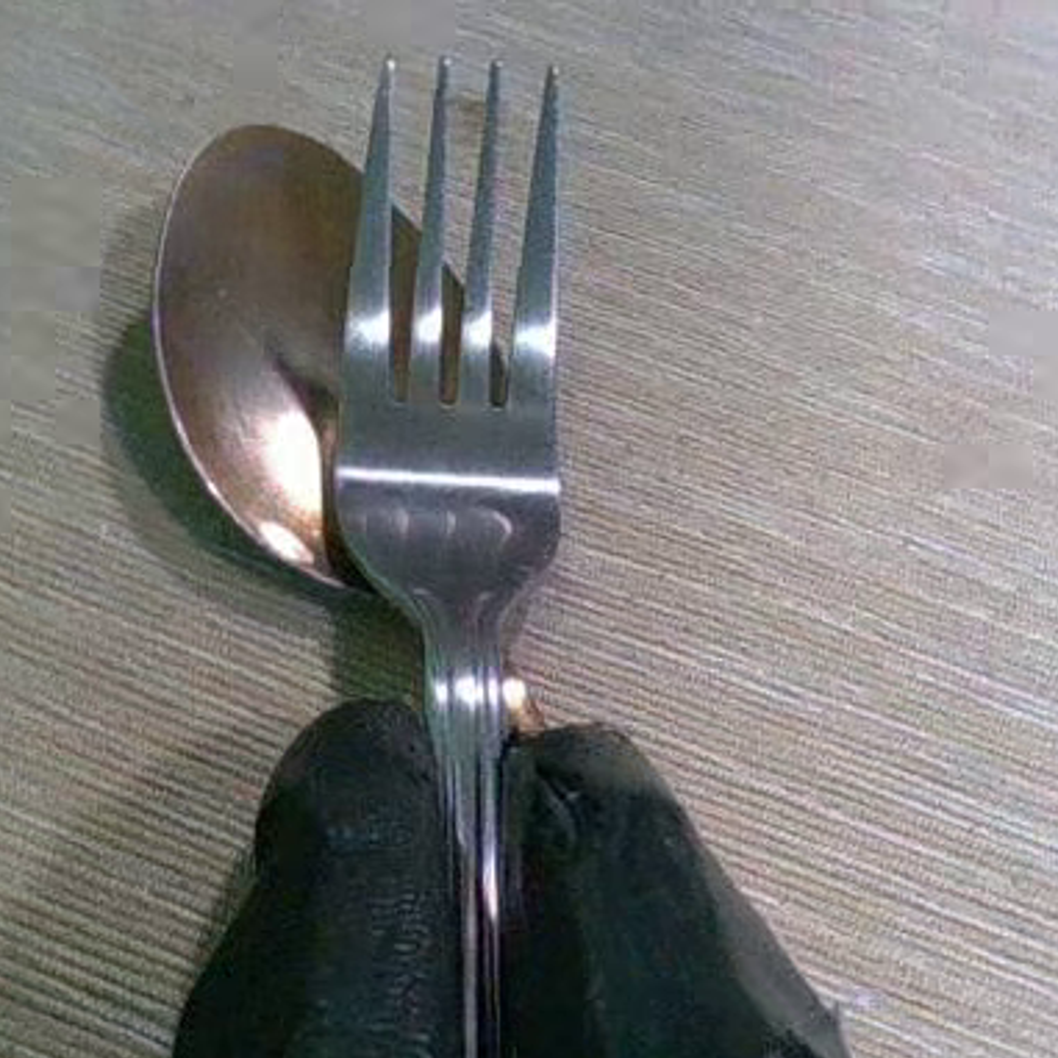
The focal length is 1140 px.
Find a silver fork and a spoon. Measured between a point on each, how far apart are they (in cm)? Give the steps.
Silver fork: pixel (442, 484), depth ≈ 11.4 cm
Spoon: pixel (259, 229), depth ≈ 12.8 cm
Offset in the image plane ≈ 3.7 cm
Depth offset = 12.8 − 11.4 = 1.4 cm
Distance = √(offset in the image plane² + depth offset²) = √(3.7² + 1.4²) = 4.0 cm
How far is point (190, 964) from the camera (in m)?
0.099
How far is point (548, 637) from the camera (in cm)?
11.8
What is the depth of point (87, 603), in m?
0.114
